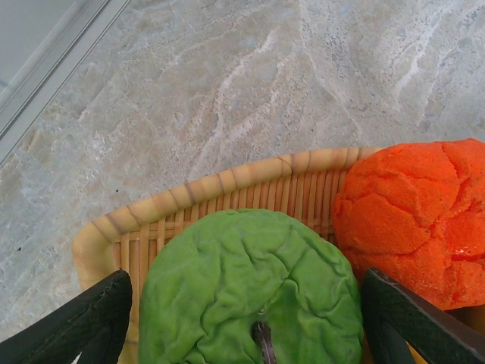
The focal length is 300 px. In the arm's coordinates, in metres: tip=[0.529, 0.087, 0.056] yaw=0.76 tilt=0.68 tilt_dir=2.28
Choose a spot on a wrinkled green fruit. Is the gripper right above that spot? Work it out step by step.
Wrinkled green fruit: at (250, 288)
Going straight down, the gripper lands at: (245, 285)
Gap right in the image ≈ -0.001 m
Gap up in the image ≈ 0.002 m
Image right, in the arm's axes = (cos(yaw), sin(yaw)) = (cos(0.76), sin(0.76)) = (0.725, 0.689)
Image up, in the arm's axes = (-sin(yaw), cos(yaw)) = (-0.689, 0.725)
Move = gap right · image right + gap up · image up = -0.001 · (0.725, 0.689) + 0.002 · (-0.689, 0.725) = (-0.002, 0.001) m
New position = tip + move = (0.529, 0.087) + (-0.002, 0.001) = (0.527, 0.088) m
Distance to move = √((-0.002)² + 0.001²) = 0.002 m
Lined up (within 0.02 m)? 0.002 < 0.02, so yes
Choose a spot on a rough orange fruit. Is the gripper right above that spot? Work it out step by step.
Rough orange fruit: at (413, 220)
Going straight down, the gripper lands at: (245, 285)
Gap right in the image ≈ 0.050 m
Gap up in the image ≈ 0.020 m
Image right, in the arm's axes = (cos(yaw), sin(yaw)) = (cos(0.76), sin(0.76)) = (0.725, 0.689)
Image up, in the arm's axes = (-sin(yaw), cos(yaw)) = (-0.689, 0.725)
Move = gap right · image right + gap up · image up = 0.050 · (0.725, 0.689) + 0.020 · (-0.689, 0.725) = (0.022, 0.049) m
New position = tip + move = (0.529, 0.087) + (0.022, 0.049) = (0.551, 0.136) m
Distance to move = √(0.022² + 0.049²) = 0.054 m
Lined up (within 0.02 m)? 0.054 ≥ 0.02, so no
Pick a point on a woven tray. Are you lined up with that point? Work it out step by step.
Woven tray: at (227, 182)
Going straight down, the gripper lands at: (245, 285)
Gap right in the image ≈ -0.007 m
Gap up in the image ≈ 0.038 m
Image right, in the arm's axes = (cos(yaw), sin(yaw)) = (cos(0.76), sin(0.76)) = (0.725, 0.689)
Image up, in the arm's axes = (-sin(yaw), cos(yaw)) = (-0.689, 0.725)
Move = gap right · image right + gap up · image up = -0.007 · (0.725, 0.689) + 0.038 · (-0.689, 0.725) = (-0.031, 0.023) m
New position = tip + move = (0.529, 0.087) + (-0.031, 0.023) = (0.498, 0.110) m
Distance to move = √((-0.031)² + 0.023²) = 0.039 m
Lined up (within 0.02 m)? 0.039 ≥ 0.02, so no
